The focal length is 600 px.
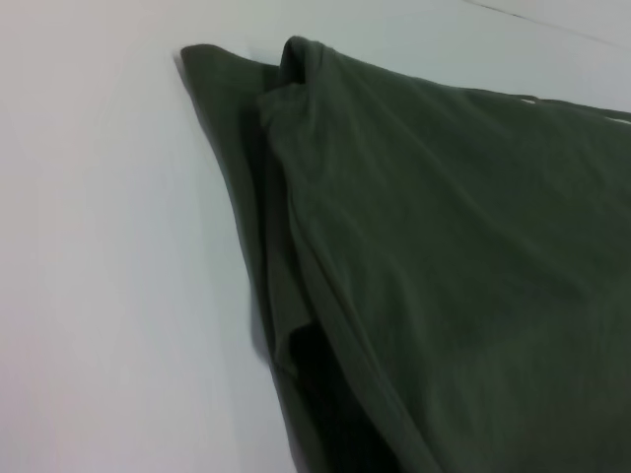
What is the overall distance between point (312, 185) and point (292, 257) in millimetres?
37

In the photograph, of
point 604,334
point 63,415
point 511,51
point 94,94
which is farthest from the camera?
point 511,51

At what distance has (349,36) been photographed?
330 millimetres

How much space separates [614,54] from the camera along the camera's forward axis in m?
0.496

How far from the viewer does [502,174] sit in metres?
0.335

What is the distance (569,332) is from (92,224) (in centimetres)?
21.9

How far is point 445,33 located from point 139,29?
204 mm

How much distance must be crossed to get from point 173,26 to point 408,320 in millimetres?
166

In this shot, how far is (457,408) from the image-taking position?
0.775 ft

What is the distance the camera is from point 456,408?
0.236 meters

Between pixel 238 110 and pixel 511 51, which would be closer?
pixel 238 110

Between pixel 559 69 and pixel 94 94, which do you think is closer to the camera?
pixel 94 94

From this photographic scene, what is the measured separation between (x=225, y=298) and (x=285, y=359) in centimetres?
3.1

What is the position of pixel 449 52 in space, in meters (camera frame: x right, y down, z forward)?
(0.087, -0.116, 0.374)

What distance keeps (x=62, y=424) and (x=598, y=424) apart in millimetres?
225

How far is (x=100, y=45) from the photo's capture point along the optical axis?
0.245 metres

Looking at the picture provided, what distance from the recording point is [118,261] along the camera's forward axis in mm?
203

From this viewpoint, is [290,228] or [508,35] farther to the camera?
[508,35]

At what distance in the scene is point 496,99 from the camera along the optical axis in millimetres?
370

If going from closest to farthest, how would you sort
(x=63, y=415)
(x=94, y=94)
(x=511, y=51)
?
(x=63, y=415), (x=94, y=94), (x=511, y=51)

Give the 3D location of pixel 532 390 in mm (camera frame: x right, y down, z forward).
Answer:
(97, 65, 262)

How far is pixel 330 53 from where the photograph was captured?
0.997 feet

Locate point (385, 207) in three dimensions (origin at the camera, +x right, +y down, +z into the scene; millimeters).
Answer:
(35, -15, 275)
